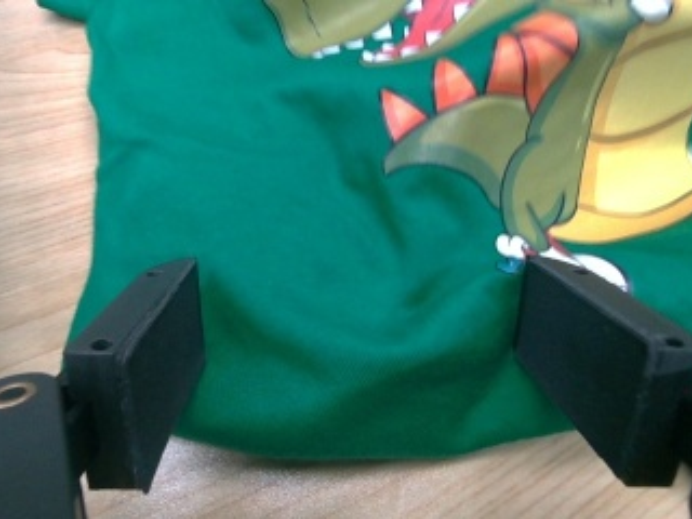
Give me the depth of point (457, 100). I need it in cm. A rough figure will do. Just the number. 12
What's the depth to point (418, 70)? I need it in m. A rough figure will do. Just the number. 0.13
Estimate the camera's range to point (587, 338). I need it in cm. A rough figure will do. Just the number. 8
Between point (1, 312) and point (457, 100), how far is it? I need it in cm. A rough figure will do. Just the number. 13
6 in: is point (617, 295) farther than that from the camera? no
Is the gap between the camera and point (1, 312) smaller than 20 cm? yes
